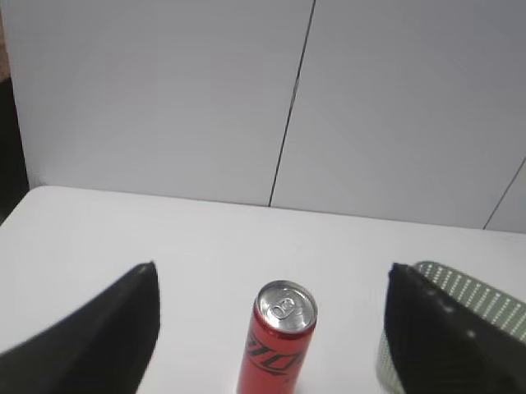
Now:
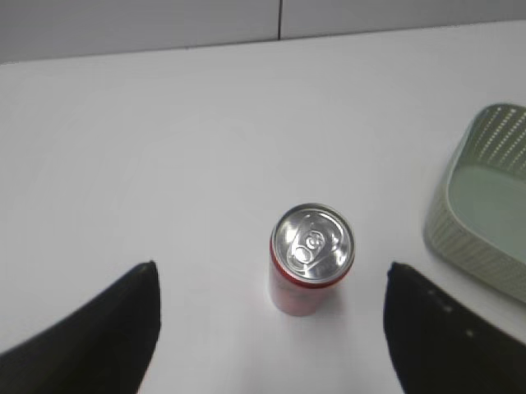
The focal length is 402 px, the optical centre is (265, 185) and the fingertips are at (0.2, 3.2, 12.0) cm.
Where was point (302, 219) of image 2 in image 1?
[280, 290]
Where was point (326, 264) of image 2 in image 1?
[295, 322]
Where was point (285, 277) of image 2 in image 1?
[264, 329]
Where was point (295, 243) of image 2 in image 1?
[273, 304]
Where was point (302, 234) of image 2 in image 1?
[279, 299]
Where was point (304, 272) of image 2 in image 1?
[279, 326]
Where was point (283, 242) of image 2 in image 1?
[265, 303]
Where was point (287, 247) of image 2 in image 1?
[267, 307]
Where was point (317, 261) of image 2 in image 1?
[289, 319]
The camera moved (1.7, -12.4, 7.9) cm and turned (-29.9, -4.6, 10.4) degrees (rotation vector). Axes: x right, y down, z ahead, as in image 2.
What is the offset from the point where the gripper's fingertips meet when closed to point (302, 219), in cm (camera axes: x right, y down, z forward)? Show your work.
Same point in image 1: (280, 290)
Lens distortion: small
Corrected for the turn = (280, 290) rotated by (29.9, 4.6, -10.4) degrees = (313, 69)
Parallax in y = 69 − 219 = -150 px
Pixels from centre = 69 − 185 = -116 px
Depth = (focal length × move down − pixels from centre × move ahead) / parallax = (402 × (-12.4) − (-116) × 7.9) / (-150) = (-4984.8 − (-916.4)) / (-150) = -4068.4 / (-150) = 27.1 cm
Right of the camera = (x − centre x) × depth / focal length = (302 − 265) × 27.1 / 402 = 2.5 cm
Down from the camera = (y − centre y) × depth / focal length = (219 − 185) × 27.1 / 402 = 2.3 cm
From the fingertips = (right, down, depth) − fingertips = (2.5, 2.3, 27.1) − (0.2, 3.2, 12.0) = (2.3, -0.9, 15.1) cm
Between the fingers? no
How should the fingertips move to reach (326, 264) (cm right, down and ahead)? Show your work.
Same point in image 1: (295, 322)
Lens distortion: small
Corrected for the turn = (295, 322) rotated by (29.9, 4.6, -10.4) degrees = (331, 97)
Parallax in y = 97 − 264 = -167 px
Pixels from centre = 97 − 185 = -88 px
Depth = (focal length × move down − pixels from centre × move ahead) / parallax = (402 × (-12.4) − (-88) × 7.9) / (-167) = (-4984.8 − (-695.2)) / (-167) = -4289.6 / (-167) = 25.7 cm
Right of the camera = (x − centre x) × depth / focal length = (326 − 265) × 25.7 / 402 = 3.9 cm
Down from the camera = (y − centre y) × depth / focal length = (264 − 185) × 25.7 / 402 = 5.1 cm
From the fingertips = (right, down, depth) − fingertips = (3.9, 5.1, 25.7) − (0.2, 3.2, 12.0) = (3.7, 1.9, 13.7) cm
Between the fingers? no
